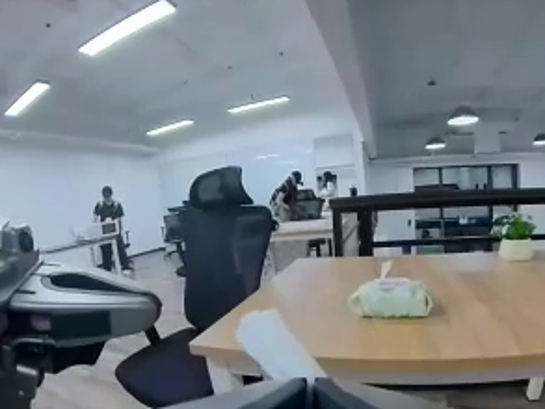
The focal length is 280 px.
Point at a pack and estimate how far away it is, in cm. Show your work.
Pixel: (391, 296)
Opposite edges: (356, 290), (428, 290)
Span in pixels = 428 - 356 = 72 px
True span ≈ 15.1 cm
Distance from the camera = focal length × true span / span in pixels = 280 × 15.1 / 72 = 58.7 cm
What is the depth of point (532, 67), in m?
3.75
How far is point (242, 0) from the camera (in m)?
2.90
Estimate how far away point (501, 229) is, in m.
0.93
